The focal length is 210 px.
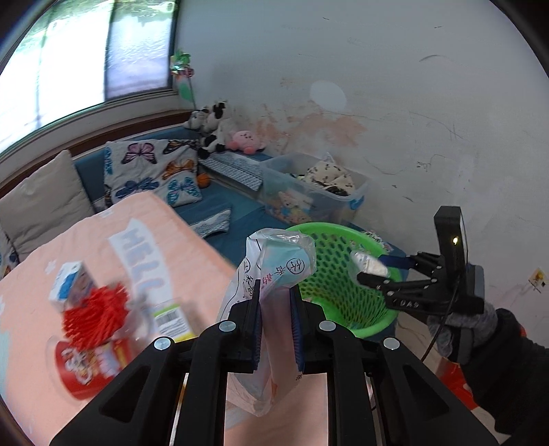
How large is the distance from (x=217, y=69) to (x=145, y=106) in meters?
0.80

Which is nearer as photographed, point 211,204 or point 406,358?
point 406,358

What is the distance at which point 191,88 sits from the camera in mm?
1232

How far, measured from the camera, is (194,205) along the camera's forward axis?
105.5 centimetres

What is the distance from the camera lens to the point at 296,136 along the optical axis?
104.4 centimetres

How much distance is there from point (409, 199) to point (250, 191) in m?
0.80

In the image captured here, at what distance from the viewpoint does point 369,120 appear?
2.490ft

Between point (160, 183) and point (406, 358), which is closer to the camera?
point (406, 358)

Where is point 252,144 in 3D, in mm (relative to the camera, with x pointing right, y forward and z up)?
(-128, 1159, 521)

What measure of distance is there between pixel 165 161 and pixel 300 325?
4.074ft

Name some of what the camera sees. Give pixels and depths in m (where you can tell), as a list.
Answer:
- spiky red ball (93,316)
- crinkly translucent bag (275,274): 0.114 m
- table (103,247): 0.345 m

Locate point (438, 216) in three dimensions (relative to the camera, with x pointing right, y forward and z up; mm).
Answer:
(163, 162, 17)

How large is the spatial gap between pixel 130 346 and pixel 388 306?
0.961ft

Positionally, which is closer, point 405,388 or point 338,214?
point 405,388

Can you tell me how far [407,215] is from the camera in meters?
0.83

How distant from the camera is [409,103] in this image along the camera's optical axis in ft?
1.98

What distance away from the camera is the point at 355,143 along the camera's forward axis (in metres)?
0.86

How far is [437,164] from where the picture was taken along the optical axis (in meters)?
0.64
